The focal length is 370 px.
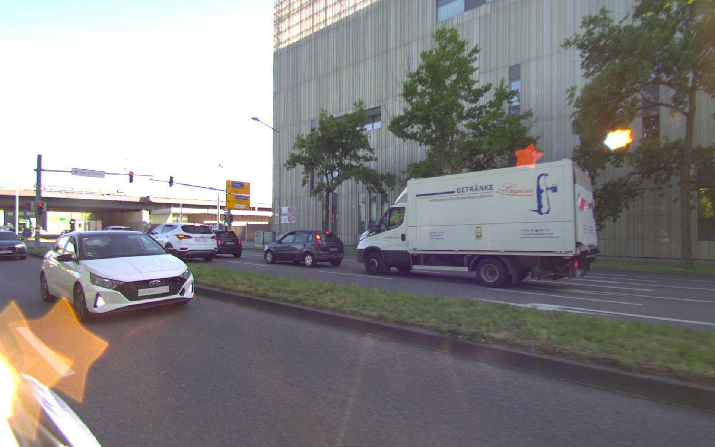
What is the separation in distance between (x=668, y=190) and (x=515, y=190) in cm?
1721

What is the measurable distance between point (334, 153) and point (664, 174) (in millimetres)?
19170

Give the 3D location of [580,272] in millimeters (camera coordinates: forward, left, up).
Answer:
(8143, -5005, -1074)

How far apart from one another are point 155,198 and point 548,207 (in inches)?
2789

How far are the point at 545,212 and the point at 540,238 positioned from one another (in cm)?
59

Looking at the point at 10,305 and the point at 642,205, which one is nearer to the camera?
the point at 10,305

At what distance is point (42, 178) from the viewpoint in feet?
80.7

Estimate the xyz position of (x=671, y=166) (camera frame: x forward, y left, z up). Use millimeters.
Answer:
(17618, -15182, 2577)

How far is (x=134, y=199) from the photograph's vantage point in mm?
65325

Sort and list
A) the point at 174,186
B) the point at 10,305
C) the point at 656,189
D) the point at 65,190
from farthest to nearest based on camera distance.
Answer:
1. the point at 65,190
2. the point at 174,186
3. the point at 656,189
4. the point at 10,305

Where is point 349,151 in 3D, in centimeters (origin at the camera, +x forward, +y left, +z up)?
(2753, 16, 509)

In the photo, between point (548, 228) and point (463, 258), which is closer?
point (548, 228)

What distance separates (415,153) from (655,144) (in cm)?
1776

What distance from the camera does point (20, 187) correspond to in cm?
5452

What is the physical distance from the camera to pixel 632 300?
25.0 ft

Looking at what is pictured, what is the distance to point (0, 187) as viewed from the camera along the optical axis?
174 ft

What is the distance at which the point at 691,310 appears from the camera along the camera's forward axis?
6543 millimetres

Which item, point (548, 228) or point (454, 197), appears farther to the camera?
point (454, 197)

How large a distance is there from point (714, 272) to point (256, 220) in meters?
66.2

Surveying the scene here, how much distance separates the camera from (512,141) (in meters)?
18.4

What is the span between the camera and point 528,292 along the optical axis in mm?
8547

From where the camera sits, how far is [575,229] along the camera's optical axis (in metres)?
8.06

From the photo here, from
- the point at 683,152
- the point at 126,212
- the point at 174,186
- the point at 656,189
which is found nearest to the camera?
the point at 683,152
